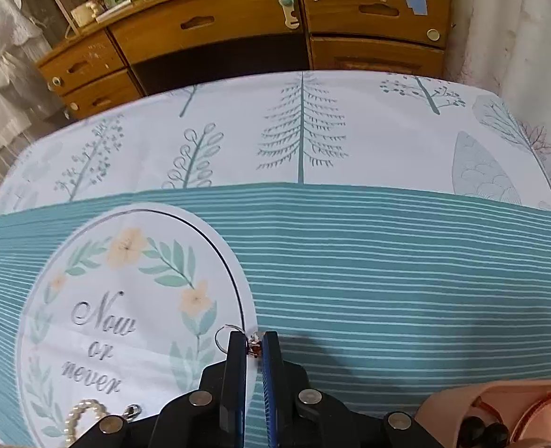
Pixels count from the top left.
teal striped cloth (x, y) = (403, 277)
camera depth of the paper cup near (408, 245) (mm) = No paper cup in this image.
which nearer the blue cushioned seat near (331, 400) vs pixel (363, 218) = Not visible.
